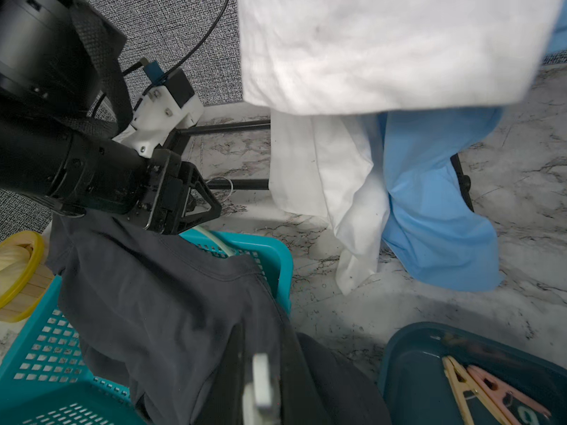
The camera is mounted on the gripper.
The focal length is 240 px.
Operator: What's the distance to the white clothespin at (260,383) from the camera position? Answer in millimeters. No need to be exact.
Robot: ~72 millimetres.
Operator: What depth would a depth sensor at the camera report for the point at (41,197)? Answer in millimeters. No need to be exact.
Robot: ~145 millimetres.
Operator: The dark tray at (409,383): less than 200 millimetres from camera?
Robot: No.
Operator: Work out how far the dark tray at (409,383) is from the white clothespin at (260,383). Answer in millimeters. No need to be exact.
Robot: ~283 millimetres.
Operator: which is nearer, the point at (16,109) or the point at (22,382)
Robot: The point at (16,109).
